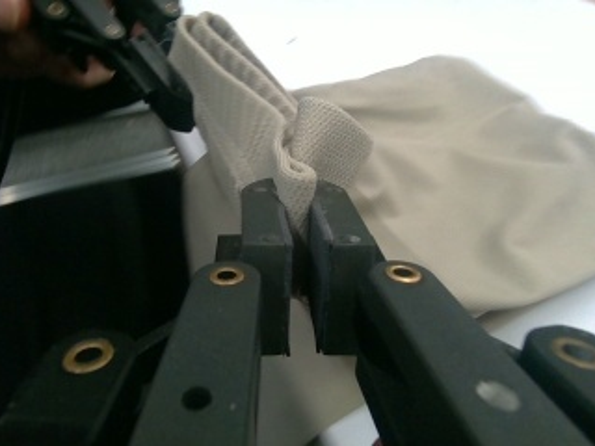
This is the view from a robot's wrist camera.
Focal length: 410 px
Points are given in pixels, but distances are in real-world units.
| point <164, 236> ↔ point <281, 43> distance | 19.9 centimetres. |
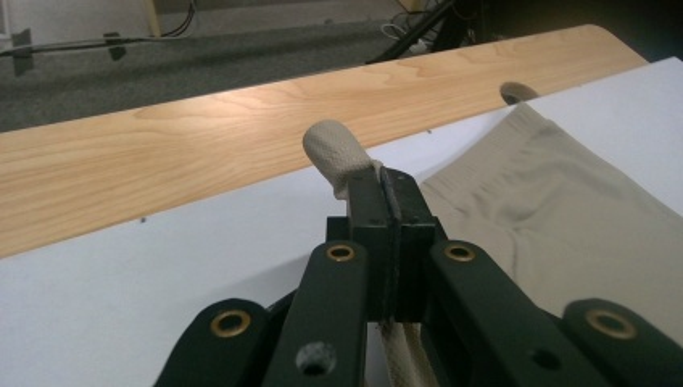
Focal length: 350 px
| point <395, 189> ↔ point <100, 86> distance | 129.8 centimetres. |
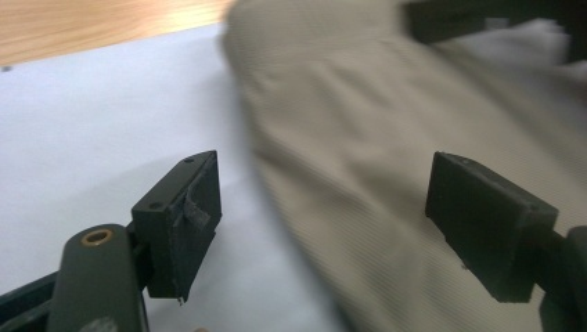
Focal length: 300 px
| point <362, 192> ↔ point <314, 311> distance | 4.5 centimetres. |
